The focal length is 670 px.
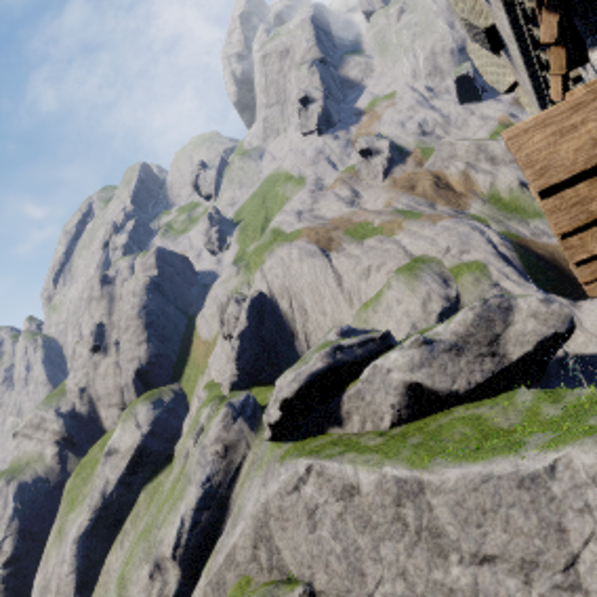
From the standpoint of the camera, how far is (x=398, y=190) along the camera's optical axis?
269ft

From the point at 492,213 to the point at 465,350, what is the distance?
34754 mm

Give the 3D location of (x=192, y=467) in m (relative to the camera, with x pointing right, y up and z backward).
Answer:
(-8.64, -12.42, -54.65)

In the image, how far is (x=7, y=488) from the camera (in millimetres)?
71563

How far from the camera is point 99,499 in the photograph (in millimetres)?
68705

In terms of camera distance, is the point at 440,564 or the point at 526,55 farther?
the point at 440,564

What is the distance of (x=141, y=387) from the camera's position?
265 feet

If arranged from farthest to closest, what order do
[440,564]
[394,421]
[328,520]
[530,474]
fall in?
1. [394,421]
2. [328,520]
3. [440,564]
4. [530,474]

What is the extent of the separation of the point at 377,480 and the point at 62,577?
40358mm

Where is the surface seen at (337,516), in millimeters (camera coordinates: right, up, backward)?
(1487, -10816, -39393)

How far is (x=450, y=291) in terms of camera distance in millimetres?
59207

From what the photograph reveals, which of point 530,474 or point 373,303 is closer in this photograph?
point 530,474

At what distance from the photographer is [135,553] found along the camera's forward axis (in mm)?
51599

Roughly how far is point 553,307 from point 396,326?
13.0 m

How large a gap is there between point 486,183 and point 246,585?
52.0 meters

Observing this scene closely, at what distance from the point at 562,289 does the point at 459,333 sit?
24.3 meters

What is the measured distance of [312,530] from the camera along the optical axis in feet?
132

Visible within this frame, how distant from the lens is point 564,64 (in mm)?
9996

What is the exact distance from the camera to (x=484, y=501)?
3388 cm

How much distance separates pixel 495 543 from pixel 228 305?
148 ft

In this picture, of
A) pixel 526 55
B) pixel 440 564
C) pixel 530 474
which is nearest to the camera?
pixel 526 55

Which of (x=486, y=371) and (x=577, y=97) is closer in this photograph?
(x=577, y=97)

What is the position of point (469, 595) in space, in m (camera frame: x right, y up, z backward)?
(6.80, -12.25, -34.52)
